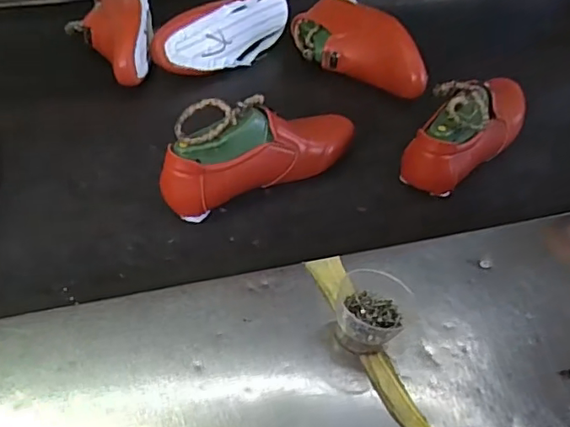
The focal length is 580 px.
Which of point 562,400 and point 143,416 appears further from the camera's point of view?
point 562,400

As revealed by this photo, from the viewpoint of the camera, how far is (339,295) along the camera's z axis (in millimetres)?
534

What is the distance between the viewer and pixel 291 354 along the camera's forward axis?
19.08 inches

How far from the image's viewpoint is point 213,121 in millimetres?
635

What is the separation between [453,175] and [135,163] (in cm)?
38.5

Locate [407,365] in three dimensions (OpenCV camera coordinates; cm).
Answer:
(10.2, 12.9, 50.1)

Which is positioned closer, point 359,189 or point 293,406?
point 293,406

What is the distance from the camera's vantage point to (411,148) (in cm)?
74.1

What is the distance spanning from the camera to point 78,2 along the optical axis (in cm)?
94.7

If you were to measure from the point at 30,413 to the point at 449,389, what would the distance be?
33.5 cm

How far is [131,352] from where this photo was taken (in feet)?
1.508

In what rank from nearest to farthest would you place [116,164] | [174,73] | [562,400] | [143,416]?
[143,416], [562,400], [116,164], [174,73]

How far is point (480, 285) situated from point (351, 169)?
0.219 metres

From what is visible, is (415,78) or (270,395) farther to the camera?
(415,78)

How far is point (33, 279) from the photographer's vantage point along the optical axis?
0.547m

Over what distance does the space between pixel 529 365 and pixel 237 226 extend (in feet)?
1.027

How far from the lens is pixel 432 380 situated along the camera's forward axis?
496 millimetres

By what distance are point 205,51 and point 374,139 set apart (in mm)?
288

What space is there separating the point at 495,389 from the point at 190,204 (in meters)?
0.342

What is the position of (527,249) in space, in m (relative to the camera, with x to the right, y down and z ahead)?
(0.249, 0.040, 0.648)

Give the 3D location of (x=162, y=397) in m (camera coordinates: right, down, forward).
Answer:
(-0.095, 0.143, 0.433)

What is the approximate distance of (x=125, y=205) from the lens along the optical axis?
64.5 centimetres

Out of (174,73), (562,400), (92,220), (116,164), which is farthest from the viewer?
(174,73)
